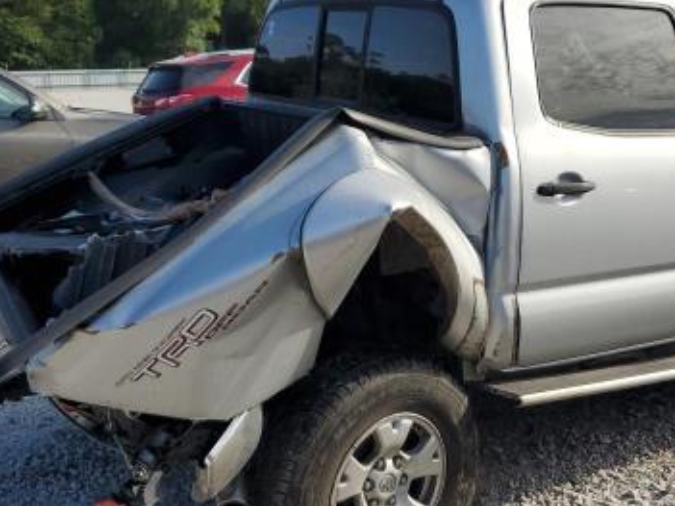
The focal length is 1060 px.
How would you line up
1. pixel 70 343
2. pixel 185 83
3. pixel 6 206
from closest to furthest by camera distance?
pixel 70 343, pixel 6 206, pixel 185 83

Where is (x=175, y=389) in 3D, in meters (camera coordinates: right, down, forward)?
(-0.46, 0.39, 3.05)

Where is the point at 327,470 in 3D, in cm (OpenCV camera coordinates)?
(-3, 68, 330)

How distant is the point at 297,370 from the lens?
327 centimetres

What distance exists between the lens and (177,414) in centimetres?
309

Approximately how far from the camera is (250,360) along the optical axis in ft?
10.3

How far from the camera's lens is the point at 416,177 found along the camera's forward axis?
3.48 metres

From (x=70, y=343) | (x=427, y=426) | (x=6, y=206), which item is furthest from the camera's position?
(x=6, y=206)

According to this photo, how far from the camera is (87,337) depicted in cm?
291

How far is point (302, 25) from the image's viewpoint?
4.63 m

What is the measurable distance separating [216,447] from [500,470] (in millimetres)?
1670

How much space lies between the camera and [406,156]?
136 inches

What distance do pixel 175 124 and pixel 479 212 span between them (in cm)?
161

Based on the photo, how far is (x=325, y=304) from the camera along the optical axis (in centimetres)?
323

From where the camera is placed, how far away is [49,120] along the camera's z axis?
29.0ft

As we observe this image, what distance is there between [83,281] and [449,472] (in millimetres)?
1379

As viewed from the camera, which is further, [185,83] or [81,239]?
[185,83]

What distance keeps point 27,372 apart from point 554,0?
229cm

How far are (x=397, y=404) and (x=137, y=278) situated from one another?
0.97m

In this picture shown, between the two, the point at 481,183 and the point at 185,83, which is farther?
the point at 185,83

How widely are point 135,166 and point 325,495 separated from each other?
1990 millimetres

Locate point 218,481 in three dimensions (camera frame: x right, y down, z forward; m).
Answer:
(-0.35, 0.68, 3.17)

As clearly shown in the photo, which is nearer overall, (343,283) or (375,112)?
(343,283)
